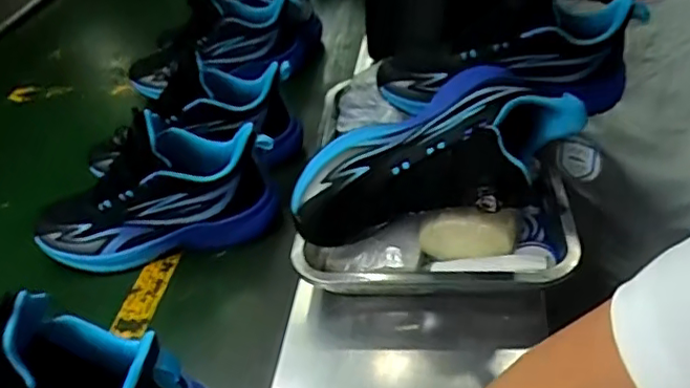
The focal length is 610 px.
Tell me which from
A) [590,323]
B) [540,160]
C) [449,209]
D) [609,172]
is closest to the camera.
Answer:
[590,323]

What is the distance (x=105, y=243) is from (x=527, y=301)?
18.71 inches

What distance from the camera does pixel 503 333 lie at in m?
0.598

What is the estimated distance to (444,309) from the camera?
0.611 meters

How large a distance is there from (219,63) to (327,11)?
0.250 m

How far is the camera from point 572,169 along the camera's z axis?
2.106 feet

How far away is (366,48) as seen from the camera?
3.424 ft

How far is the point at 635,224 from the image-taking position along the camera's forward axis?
0.940 meters

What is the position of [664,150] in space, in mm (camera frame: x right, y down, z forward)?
(489, -67, 941)

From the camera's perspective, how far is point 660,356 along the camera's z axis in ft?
0.789

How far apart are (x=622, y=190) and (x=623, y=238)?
7.9 centimetres

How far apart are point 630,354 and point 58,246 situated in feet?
2.152

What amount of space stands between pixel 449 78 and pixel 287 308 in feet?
1.083

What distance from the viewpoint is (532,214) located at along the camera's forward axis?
61.6 cm

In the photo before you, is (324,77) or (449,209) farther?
(324,77)

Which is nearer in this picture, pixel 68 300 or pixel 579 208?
pixel 68 300

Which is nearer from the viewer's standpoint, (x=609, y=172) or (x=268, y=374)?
(x=268, y=374)

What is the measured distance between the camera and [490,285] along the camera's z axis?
1.835 ft

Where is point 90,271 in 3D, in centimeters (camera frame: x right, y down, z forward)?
(-30.2, 9.1, 72.9)

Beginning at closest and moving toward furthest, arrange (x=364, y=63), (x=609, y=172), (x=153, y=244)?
1. (x=153, y=244)
2. (x=609, y=172)
3. (x=364, y=63)

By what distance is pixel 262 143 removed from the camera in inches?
27.18

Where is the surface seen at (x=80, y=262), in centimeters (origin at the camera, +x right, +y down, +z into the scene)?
(-31.4, 8.1, 72.8)

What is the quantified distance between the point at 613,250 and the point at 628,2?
39.8 cm
